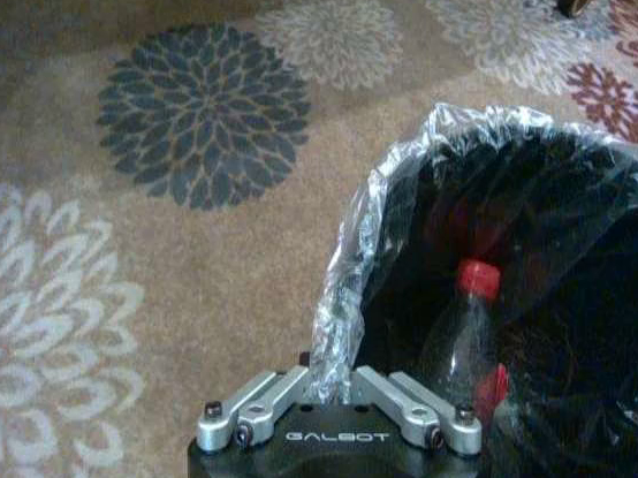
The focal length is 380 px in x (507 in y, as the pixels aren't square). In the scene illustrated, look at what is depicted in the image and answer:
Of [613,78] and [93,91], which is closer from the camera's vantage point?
[93,91]

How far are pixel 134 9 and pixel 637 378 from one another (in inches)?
33.73

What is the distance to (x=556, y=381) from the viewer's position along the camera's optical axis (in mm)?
265

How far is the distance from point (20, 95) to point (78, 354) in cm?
37.6

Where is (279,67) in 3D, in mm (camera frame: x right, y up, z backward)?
(-79, 255, -729)

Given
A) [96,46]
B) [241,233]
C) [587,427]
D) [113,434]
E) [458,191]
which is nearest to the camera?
[458,191]

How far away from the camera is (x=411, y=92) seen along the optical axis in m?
0.765

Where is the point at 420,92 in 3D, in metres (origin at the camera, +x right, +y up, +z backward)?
(0.208, 0.226, -0.770)

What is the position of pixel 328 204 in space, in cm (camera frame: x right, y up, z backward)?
(1.5, 4.3, -60.6)

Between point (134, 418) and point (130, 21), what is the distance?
58.1 cm

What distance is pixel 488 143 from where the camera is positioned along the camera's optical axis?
202 millimetres

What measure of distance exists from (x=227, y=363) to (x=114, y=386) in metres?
0.132

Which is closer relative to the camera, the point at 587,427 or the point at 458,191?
the point at 458,191

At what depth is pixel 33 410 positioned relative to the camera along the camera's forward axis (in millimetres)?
406

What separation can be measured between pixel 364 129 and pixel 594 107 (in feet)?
1.847

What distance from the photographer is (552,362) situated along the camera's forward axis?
0.264 meters

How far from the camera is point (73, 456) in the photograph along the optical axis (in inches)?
15.54

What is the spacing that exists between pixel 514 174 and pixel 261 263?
0.379 metres

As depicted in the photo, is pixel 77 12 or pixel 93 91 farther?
pixel 77 12

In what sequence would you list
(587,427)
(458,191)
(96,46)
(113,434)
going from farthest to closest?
(96,46) > (113,434) > (587,427) > (458,191)

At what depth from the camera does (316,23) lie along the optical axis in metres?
0.812

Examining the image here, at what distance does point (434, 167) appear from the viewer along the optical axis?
20.2 centimetres

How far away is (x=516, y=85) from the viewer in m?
0.837
